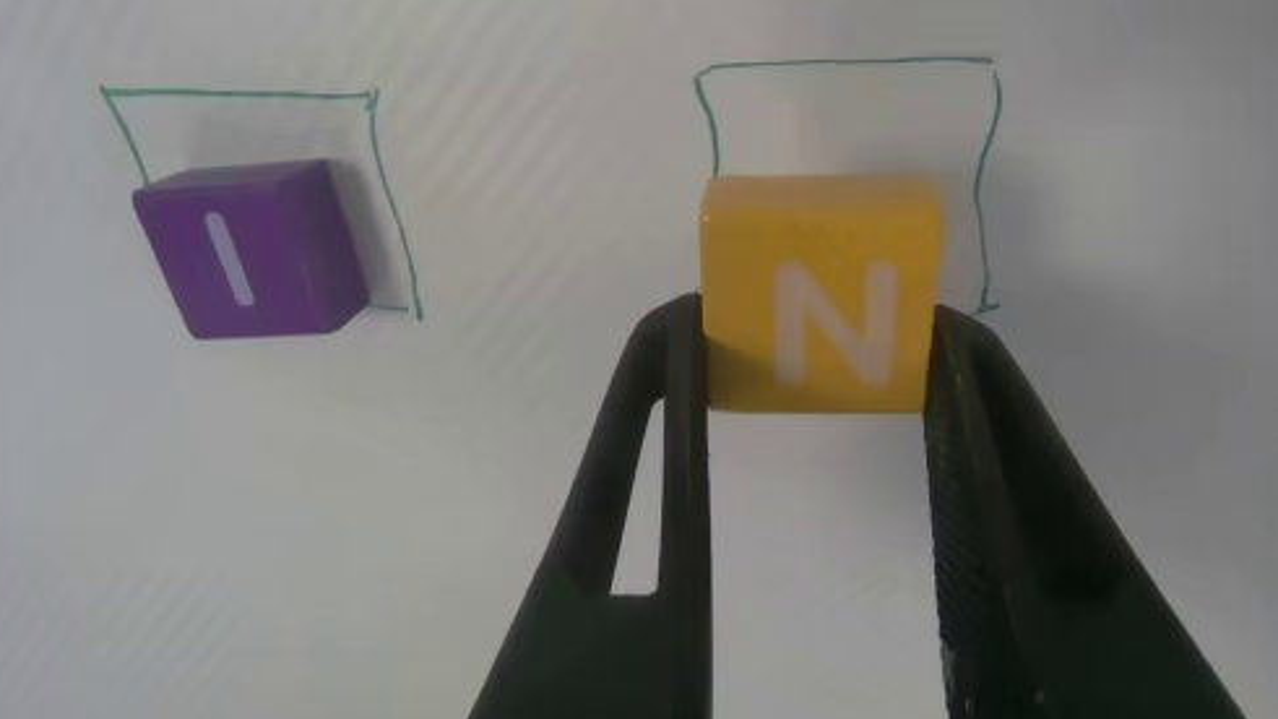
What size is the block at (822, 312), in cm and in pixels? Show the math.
True span ~ 3.3 cm
Endpoints: (822, 175), (822, 410)
Apparent span = 410 - 175 = 235 px
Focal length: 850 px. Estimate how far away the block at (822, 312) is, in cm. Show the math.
Distance from the camera = focal length * true span / apparent span = 850 * 3.3 / 235 = 11.9 cm
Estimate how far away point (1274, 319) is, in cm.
15.4
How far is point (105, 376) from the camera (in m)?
0.184
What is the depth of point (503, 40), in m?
0.143
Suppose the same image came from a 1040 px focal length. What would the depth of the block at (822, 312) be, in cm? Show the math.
Distance from the camera = focal length * true span / apparent span = 1040 * 3.3 / 235 = 14.6 cm
